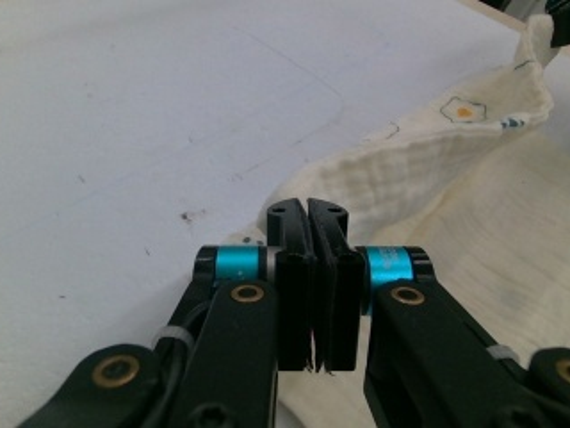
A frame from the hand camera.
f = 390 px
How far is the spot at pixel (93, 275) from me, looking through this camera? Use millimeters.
162

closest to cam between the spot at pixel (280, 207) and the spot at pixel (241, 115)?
spot at pixel (280, 207)

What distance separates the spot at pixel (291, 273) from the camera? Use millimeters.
83

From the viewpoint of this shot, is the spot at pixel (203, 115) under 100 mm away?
nope

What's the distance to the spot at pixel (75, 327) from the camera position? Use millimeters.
147

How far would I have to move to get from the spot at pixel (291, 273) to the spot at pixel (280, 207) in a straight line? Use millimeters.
35

